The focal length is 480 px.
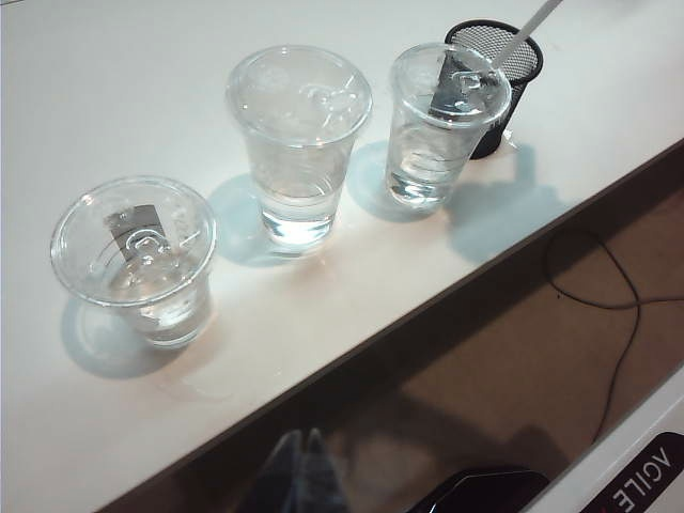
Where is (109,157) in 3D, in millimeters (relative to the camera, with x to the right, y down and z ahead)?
(-229, -95, 462)

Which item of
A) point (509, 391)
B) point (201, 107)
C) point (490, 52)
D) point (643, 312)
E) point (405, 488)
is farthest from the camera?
point (643, 312)

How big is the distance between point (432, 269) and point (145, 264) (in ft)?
0.79

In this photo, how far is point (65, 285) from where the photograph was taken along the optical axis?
0.910ft

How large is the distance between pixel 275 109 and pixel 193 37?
1.063 ft

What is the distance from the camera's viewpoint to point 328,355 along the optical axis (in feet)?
1.26

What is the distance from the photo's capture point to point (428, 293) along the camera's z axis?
0.42 metres

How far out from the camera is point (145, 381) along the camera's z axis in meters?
0.36

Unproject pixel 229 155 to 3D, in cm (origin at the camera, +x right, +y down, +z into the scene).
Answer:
(-12.0, -10.1, 47.9)

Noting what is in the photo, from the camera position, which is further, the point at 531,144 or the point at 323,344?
the point at 531,144

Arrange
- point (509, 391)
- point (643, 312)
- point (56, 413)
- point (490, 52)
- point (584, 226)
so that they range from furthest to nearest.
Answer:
point (584, 226) → point (643, 312) → point (509, 391) → point (490, 52) → point (56, 413)

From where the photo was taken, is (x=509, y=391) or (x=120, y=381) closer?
(x=120, y=381)

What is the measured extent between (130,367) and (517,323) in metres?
1.07

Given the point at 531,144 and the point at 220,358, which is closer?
the point at 220,358

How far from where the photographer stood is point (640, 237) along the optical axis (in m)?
1.43

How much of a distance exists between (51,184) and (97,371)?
0.621 feet

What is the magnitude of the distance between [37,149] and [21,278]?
5.52 inches

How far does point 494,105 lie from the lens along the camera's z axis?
37.1 cm

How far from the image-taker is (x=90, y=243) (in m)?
0.30

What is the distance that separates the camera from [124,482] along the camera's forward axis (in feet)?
1.06

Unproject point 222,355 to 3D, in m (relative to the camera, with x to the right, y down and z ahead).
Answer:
(-0.099, 0.076, 0.376)

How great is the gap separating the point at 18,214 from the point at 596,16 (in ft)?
2.42

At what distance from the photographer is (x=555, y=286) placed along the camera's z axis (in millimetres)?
1316
